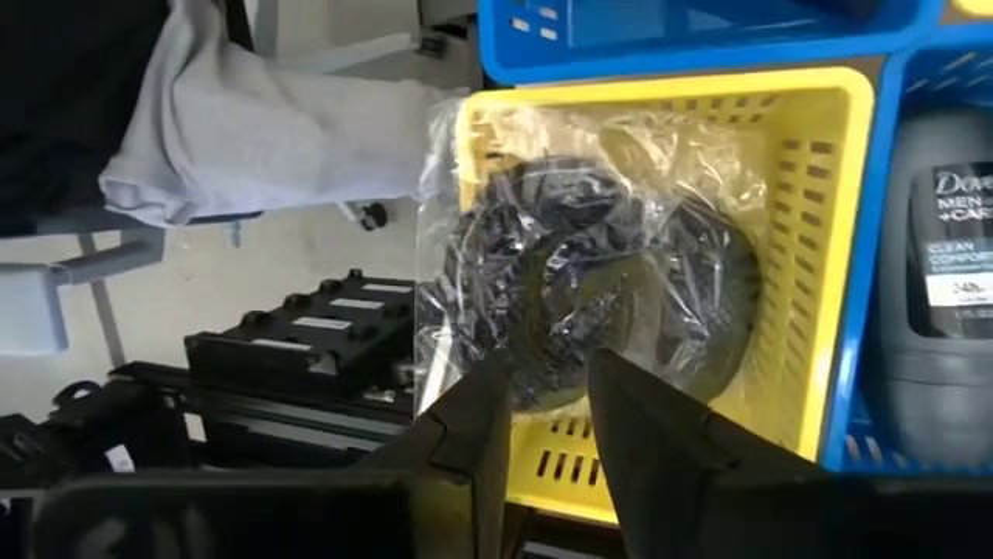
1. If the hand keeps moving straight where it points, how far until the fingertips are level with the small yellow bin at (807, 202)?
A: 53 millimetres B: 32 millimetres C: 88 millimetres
A: 53 millimetres
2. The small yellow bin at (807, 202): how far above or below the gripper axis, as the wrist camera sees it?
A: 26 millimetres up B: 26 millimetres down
A: 26 millimetres up
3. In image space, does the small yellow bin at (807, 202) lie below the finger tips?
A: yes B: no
B: no
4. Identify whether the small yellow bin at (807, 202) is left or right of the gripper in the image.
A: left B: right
B: right
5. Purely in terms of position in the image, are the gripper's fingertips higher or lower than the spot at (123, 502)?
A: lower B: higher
B: higher
